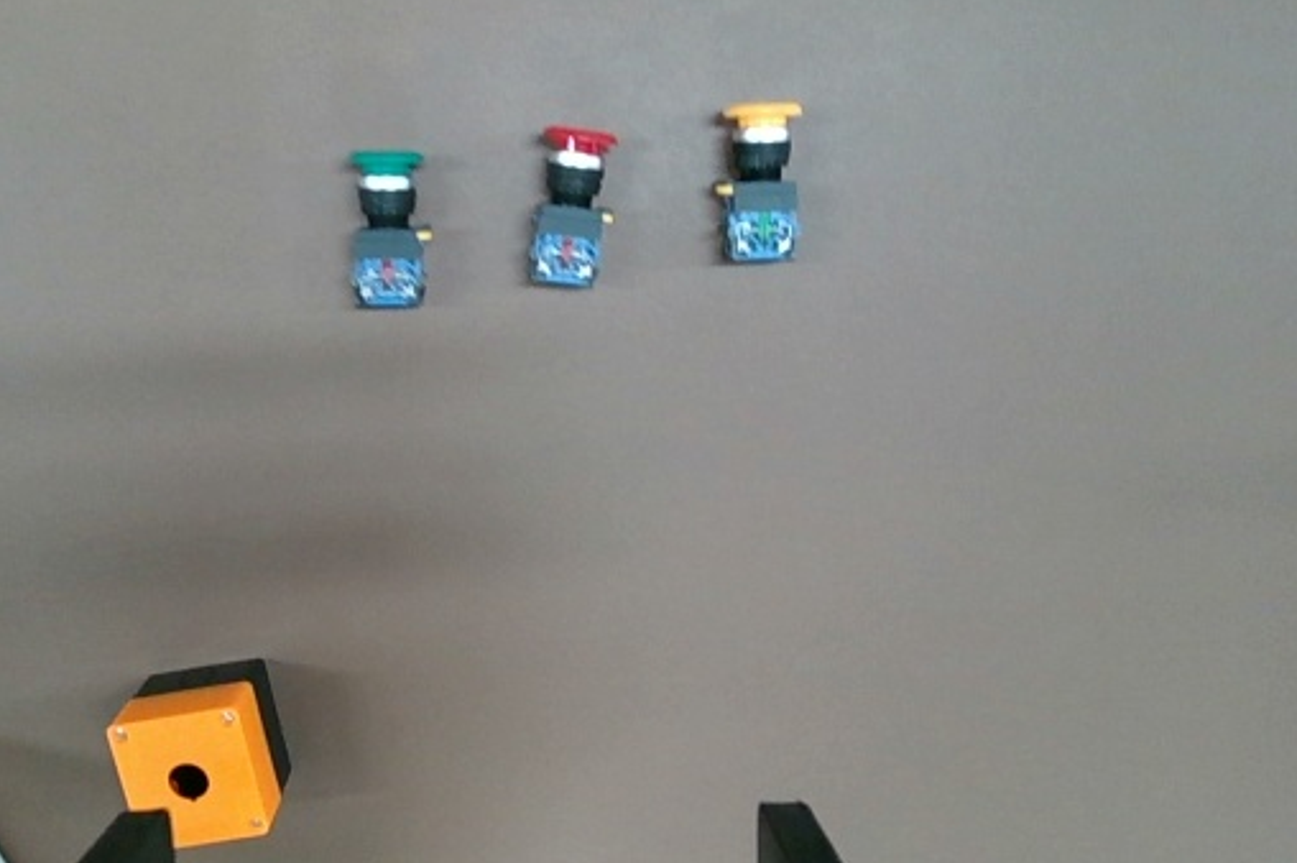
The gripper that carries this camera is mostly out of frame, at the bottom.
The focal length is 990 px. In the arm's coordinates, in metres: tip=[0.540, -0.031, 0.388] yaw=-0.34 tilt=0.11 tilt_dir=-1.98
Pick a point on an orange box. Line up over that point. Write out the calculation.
Orange box: at (202, 749)
Spot straight below the gripper: (509, 413)
Offset right in the image ~ -0.166 m
Offset up in the image ~ -0.168 m
Image right, in the arm's axes = (cos(yaw), sin(yaw)) = (cos(-0.34), sin(-0.34)) = (0.943, -0.333)
Image up, in the arm's axes = (-sin(yaw), cos(yaw)) = (0.333, 0.943)
Move = offset right * image right + offset up * image up = -0.166 * (0.943, -0.333) + (-0.168) * (0.333, 0.943) = (-0.212, -0.103) m
Target = tip + move = (0.540, -0.031) + (-0.212, -0.103) = (0.328, -0.134) m
Length of the move = sqrt((-0.212)**2 + (-0.103)**2) = 0.236 m
Already lined up (within 0.02 m)? 0.236 >= 0.02, so no
